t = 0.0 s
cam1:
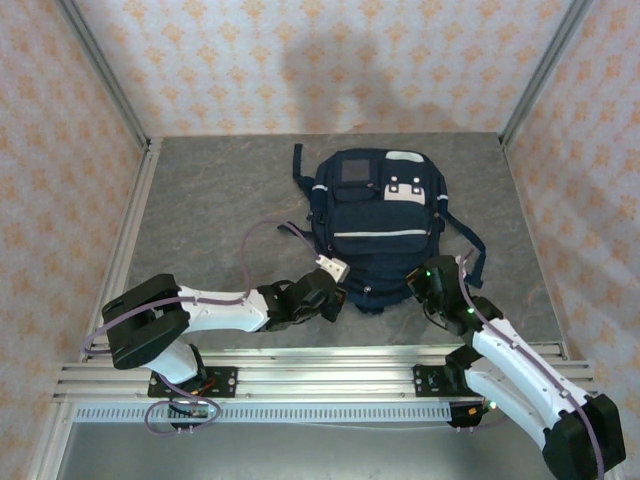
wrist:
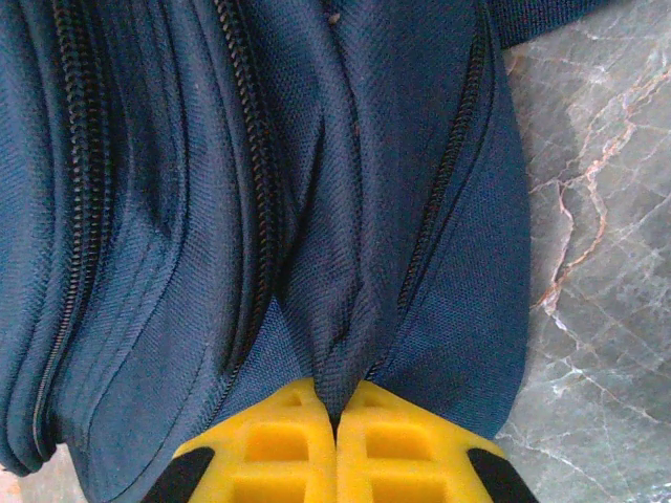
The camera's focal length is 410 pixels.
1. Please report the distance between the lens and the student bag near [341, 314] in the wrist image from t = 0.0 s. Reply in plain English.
Maybe 78 mm.
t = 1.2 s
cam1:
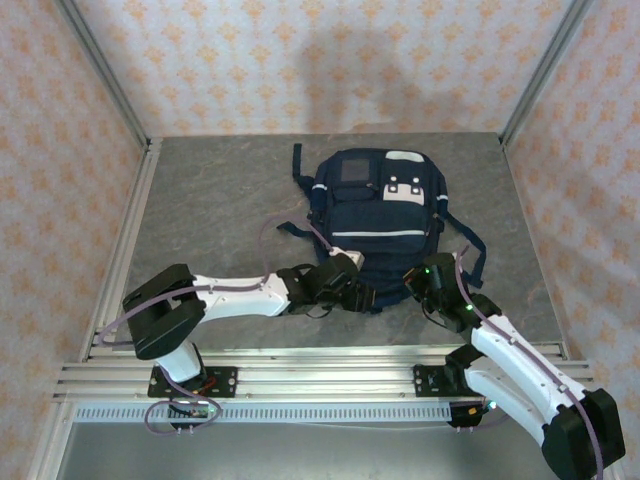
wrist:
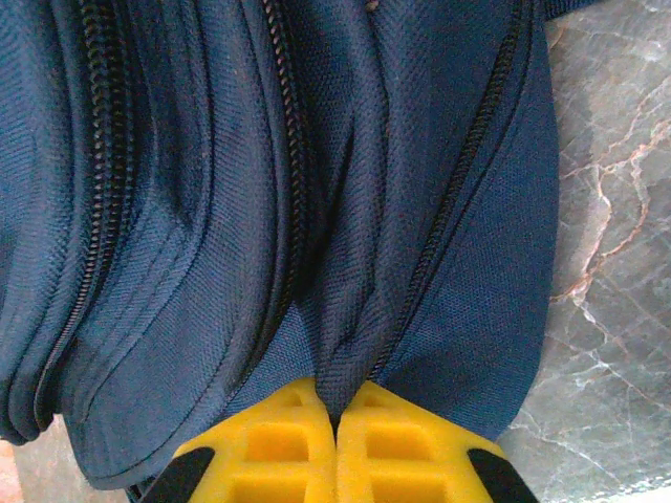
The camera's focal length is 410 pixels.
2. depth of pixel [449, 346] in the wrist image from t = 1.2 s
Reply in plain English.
The depth is 110 mm.
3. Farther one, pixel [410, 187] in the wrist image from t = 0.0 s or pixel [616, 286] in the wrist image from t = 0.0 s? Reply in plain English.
Pixel [616, 286] in the wrist image from t = 0.0 s sits farther back.
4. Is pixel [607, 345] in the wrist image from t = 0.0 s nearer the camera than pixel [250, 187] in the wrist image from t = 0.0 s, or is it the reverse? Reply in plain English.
Closer: pixel [250, 187] in the wrist image from t = 0.0 s
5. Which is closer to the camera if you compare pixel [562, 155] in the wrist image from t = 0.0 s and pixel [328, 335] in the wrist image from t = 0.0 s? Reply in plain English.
That would be pixel [328, 335] in the wrist image from t = 0.0 s.
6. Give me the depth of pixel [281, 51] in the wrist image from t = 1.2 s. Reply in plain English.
The camera is 77 mm from pixel [281, 51] in the wrist image from t = 1.2 s.
